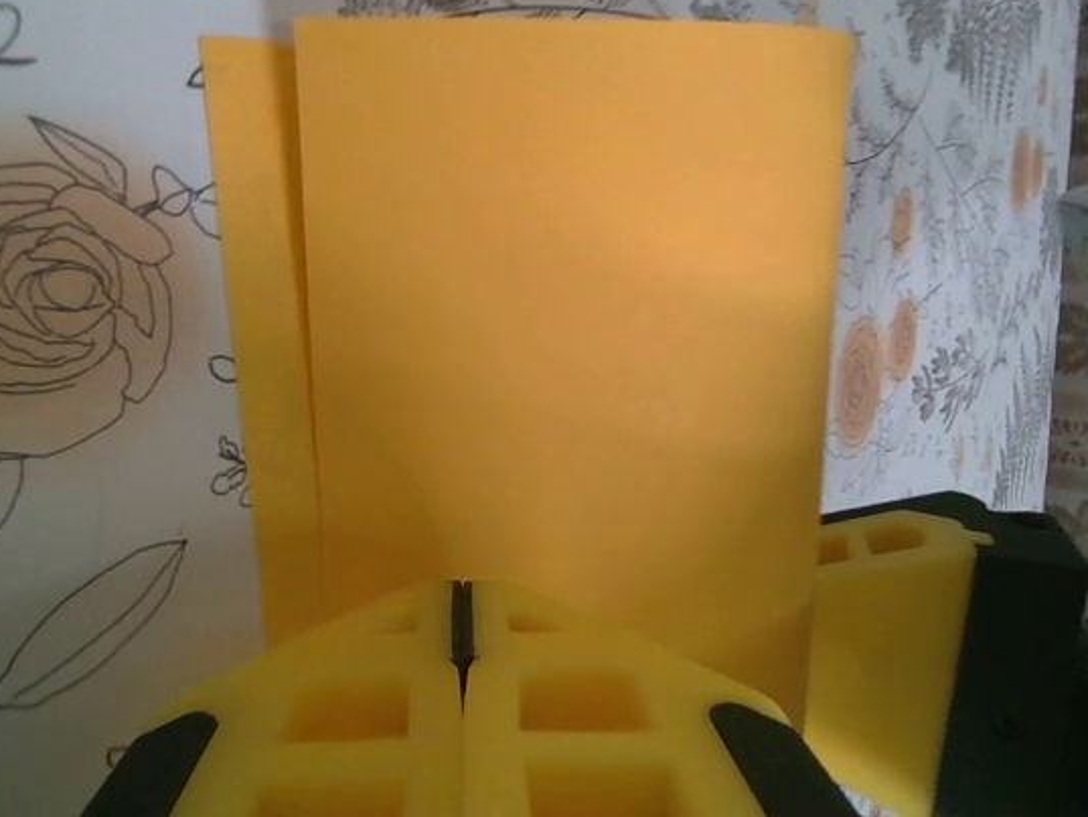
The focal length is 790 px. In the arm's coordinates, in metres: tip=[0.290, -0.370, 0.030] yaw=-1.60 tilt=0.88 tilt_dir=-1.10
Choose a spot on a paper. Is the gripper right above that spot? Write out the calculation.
Paper: at (572, 224)
Going straight down, the gripper lands at: (389, 591)
Error right in the picture ≈ 0.010 m
Error up in the picture ≈ 0.047 m
Picture right, in the arm's axes = (cos(yaw), sin(yaw)) = (cos(-1.60), sin(-1.60)) = (-0.029, -1.000)
Picture up, in the arm's axes = (-sin(yaw), cos(yaw)) = (1.000, -0.029)
Move = error right × picture right + error up × picture up = 0.010 × (-0.029, -1.000) + 0.047 × (1.000, -0.029) = (0.047, -0.011) m
New position = tip + move = (0.290, -0.370) + (0.047, -0.011) = (0.337, -0.381) m
Length of the move = √(0.047² + (-0.011)²) = 0.048 m
Lined up (within 0.02 m)? 0.048 ≥ 0.02, so no
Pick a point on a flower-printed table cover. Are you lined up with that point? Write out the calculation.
Flower-printed table cover: at (23, 554)
Going straight down, the gripper lands at: (389, 591)
Error right in the picture ≈ -0.044 m
Error up in the picture ≈ 0.017 m
Picture right, in the arm's axes = (cos(yaw), sin(yaw)) = (cos(-1.60), sin(-1.60)) = (-0.029, -1.000)
Picture up, in the arm's axes = (-sin(yaw), cos(yaw)) = (1.000, -0.029)
Move = error right × picture right + error up × picture up = -0.044 × (-0.029, -1.000) + 0.017 × (1.000, -0.029) = (0.018, 0.044) m
New position = tip + move = (0.290, -0.370) + (0.018, 0.044) = (0.308, -0.326) m
Length of the move = √(0.018² + 0.044²) = 0.048 m
Lined up (within 0.02 m)? 0.048 ≥ 0.02, so no
